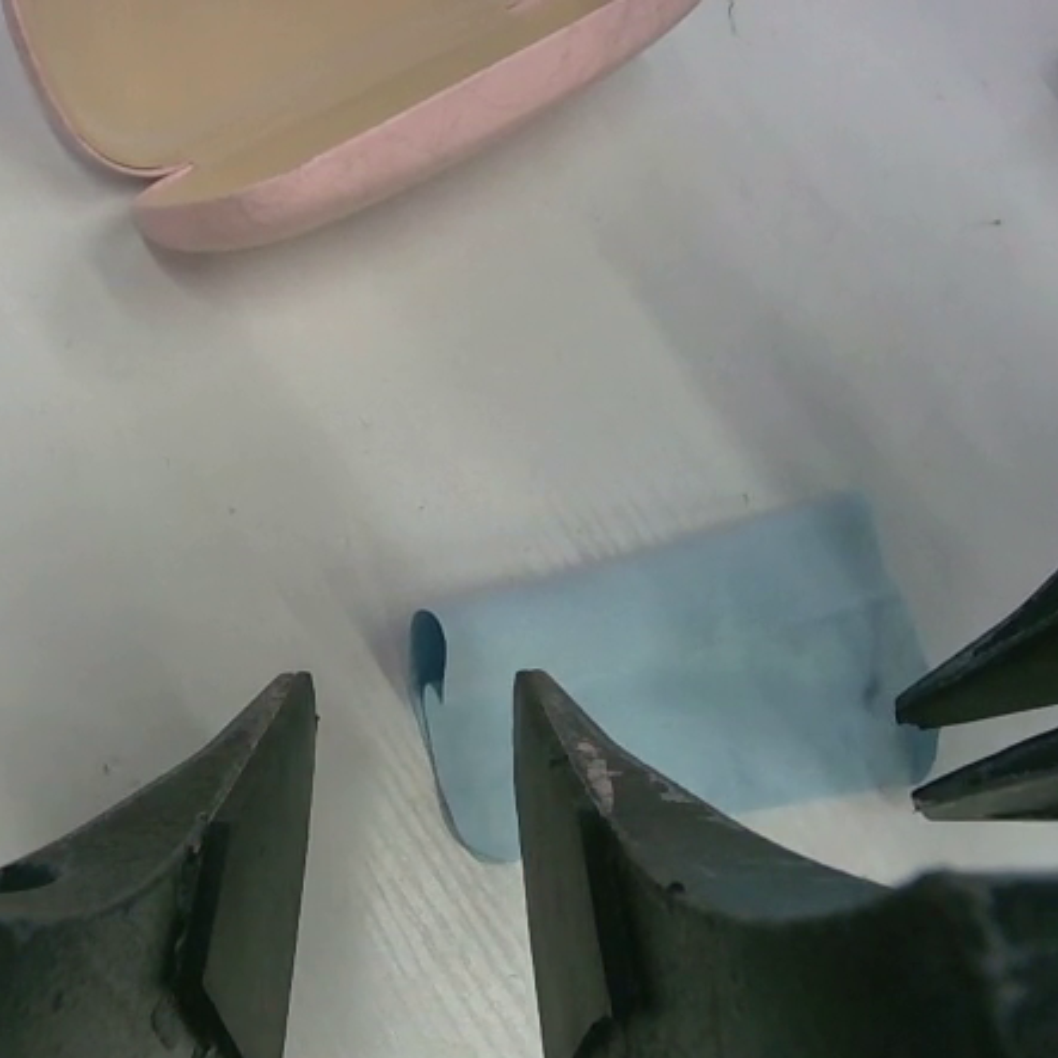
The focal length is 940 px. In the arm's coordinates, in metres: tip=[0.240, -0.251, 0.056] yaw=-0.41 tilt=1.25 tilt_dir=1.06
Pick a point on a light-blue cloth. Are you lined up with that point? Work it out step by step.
Light-blue cloth: at (748, 650)
Spot straight below the gripper: (350, 741)
Gap right in the picture ≈ 0.098 m
Gap up in the picture ≈ 0.026 m
Picture right, in the arm's axes = (cos(yaw), sin(yaw)) = (cos(-0.41), sin(-0.41)) = (0.917, -0.399)
Picture up, in the arm's axes = (-sin(yaw), cos(yaw)) = (0.399, 0.917)
Move = gap right · picture right + gap up · picture up = 0.098 · (0.917, -0.399) + 0.026 · (0.399, 0.917) = (0.100, -0.015) m
Target = tip + move = (0.240, -0.251) + (0.100, -0.015) = (0.340, -0.266) m
Length of the move = √(0.100² + (-0.015)²) = 0.101 m
Lined up (within 0.02 m)? 0.101 ≥ 0.02, so no
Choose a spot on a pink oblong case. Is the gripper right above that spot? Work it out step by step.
Pink oblong case: at (197, 208)
Spot straight below the gripper: (350, 741)
Gap right in the picture ≈ -0.040 m
Gap up in the picture ≈ 0.088 m
Picture right, in the arm's axes = (cos(yaw), sin(yaw)) = (cos(-0.41), sin(-0.41)) = (0.917, -0.399)
Picture up, in the arm's axes = (-sin(yaw), cos(yaw)) = (0.399, 0.917)
Move = gap right · picture right + gap up · picture up = -0.040 · (0.917, -0.399) + 0.088 · (0.399, 0.917) = (-0.002, 0.097) m
Target = tip + move = (0.240, -0.251) + (-0.002, 0.097) = (0.238, -0.154) m
Length of the move = √((-0.002)² + 0.097²) = 0.097 m
Lined up (within 0.02 m)? 0.097 ≥ 0.02, so no
